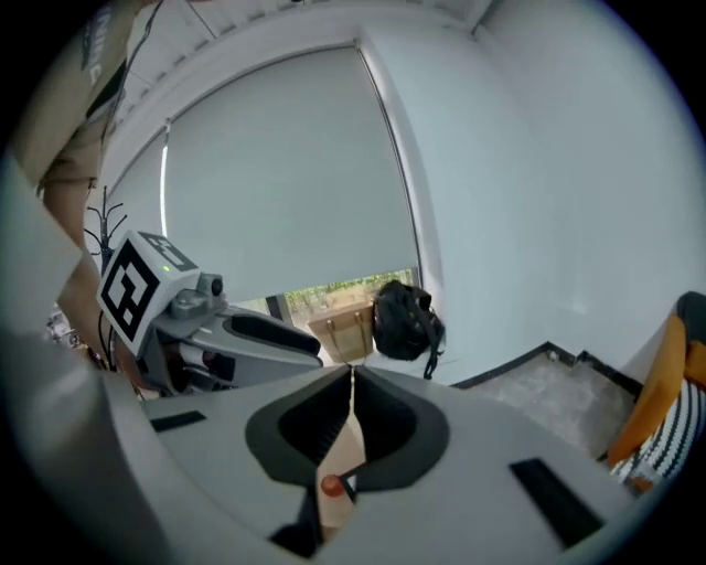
Need to know if the spot at pixel 352,198 is further from the camera than the spot at pixel 356,433. Return a boolean.
true
whether the spot at pixel 487,253 is farther from the viewer than the spot at pixel 414,227
Return a boolean.
false
From the spot at pixel 453,242, how far is the spot at pixel 487,253? (in cm)
As the crow flies, the spot at pixel 453,242 to the spot at pixel 487,253 is 19.5 centimetres.
Please tell me the depth of the spot at pixel 453,242 as seen from the camera. (in cm)
The spot at pixel 453,242 is at a depth of 64.6 centimetres.
What depth would a depth sensor at the camera report for the spot at pixel 507,255? (in cm)
The spot at pixel 507,255 lies at roughly 65.6 centimetres from the camera.
Could you estimate how far the spot at pixel 438,180 is from the camera? (in cm)
The distance between the lens and the spot at pixel 438,180 is 60.0 centimetres.
